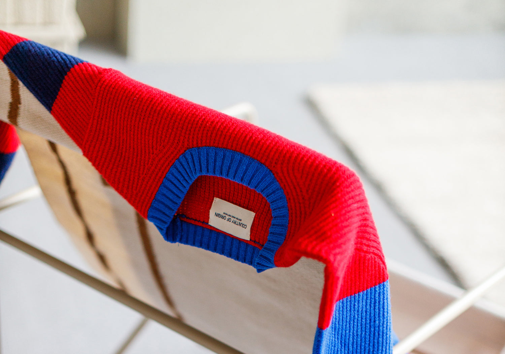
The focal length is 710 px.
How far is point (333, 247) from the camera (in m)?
0.725
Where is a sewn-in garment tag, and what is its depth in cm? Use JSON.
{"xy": [231, 218], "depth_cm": 88.0}
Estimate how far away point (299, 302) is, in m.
0.885
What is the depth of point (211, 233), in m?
0.912
